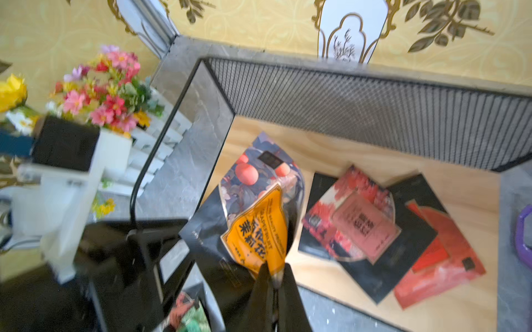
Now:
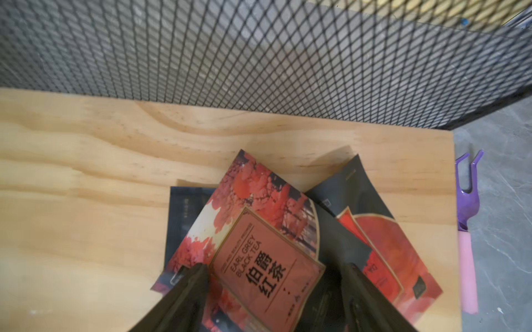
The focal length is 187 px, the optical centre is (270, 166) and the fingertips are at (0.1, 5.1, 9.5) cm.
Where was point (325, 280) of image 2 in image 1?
[401, 238]
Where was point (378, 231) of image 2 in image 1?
[436, 219]
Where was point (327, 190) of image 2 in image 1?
[400, 188]
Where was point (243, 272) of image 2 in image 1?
[351, 221]
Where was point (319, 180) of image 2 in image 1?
[395, 182]
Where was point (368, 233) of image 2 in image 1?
[428, 218]
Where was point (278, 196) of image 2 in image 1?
[372, 189]
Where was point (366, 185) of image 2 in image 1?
[429, 192]
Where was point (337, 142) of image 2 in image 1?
[410, 166]
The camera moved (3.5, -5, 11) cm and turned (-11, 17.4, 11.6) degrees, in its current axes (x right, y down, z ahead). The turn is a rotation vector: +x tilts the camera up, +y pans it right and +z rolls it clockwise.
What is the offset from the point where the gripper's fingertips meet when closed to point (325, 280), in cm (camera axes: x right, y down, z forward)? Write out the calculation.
Same point in image 1: (401, 238)
Lens distortion: small
Without the rotation = (401, 238) rotated by (11, -17.4, -11.6) degrees = (332, 175)
Parallax in y = 175 - 280 = -105 px
Pixels from centre = 175 - 166 = 9 px
Depth = (focal length × move down - pixels from centre × move ahead) / parallax = (187 × (-5) - 9 × 11) / (-105) = (-935 - 99) / (-105) = -1034 / (-105) = 9.8 cm
Right of the camera ≈ 2.9 cm
Down from the camera ≈ 5.6 cm
Offset = (right, down, depth) - fingertips = (2.9, 5.6, 9.8) - (0.1, 5.1, 9.5) = (2.8, 0.5, 0.3) cm
If I closed now, would that point be between the fingertips? maybe
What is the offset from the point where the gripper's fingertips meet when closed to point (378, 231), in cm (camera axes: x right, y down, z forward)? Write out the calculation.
Same point in image 1: (436, 219)
Lens distortion: small
Without the rotation = (436, 219) rotated by (11, -17.4, -11.6) degrees = (355, 153)
Parallax in y = 153 - 231 = -78 px
Pixels from centre = 153 - 166 = -13 px
Depth = (focal length × move down - pixels from centre × move ahead) / parallax = (187 × (-5) - (-13) × 11) / (-78) = (-935 - (-143)) / (-78) = -792 / (-78) = 10.2 cm
Right of the camera ≈ 5.9 cm
Down from the camera ≈ 3.3 cm
Offset = (right, down, depth) - fingertips = (5.9, 3.3, 10.2) - (0.1, 5.1, 9.5) = (5.8, -1.8, 0.7) cm
If I closed now, would that point be between the fingertips? no
